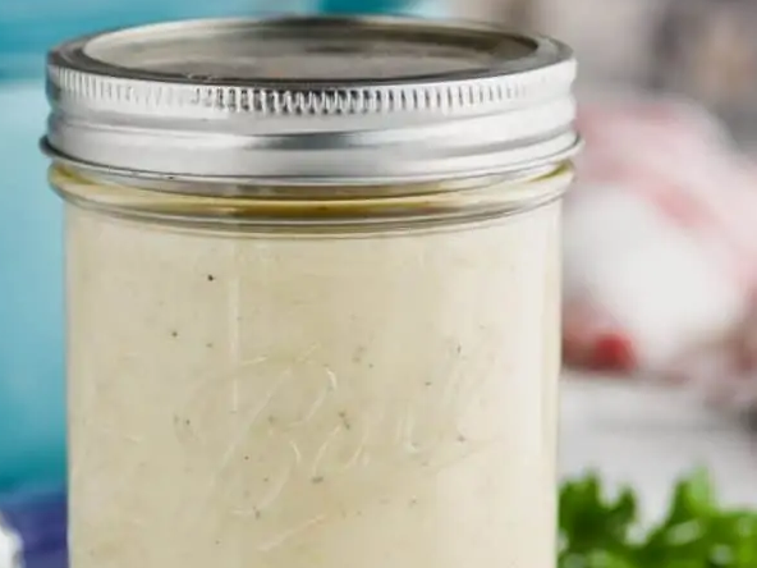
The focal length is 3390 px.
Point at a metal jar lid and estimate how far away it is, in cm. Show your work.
Position in the image: (311, 101)
Edge pixels: (51, 105), (570, 101)
Span in the image = sqrt((570 - 51)^2 + (105 - 101)^2) = 519 px
True span: about 8.8 cm
Distance = focal length * true span / span in the image = 3390 * 8.8 / 519 = 57.5 cm
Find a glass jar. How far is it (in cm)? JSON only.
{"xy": [315, 406], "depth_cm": 57.1}
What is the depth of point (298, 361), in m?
0.570
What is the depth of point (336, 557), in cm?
57.6
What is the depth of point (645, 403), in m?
0.892
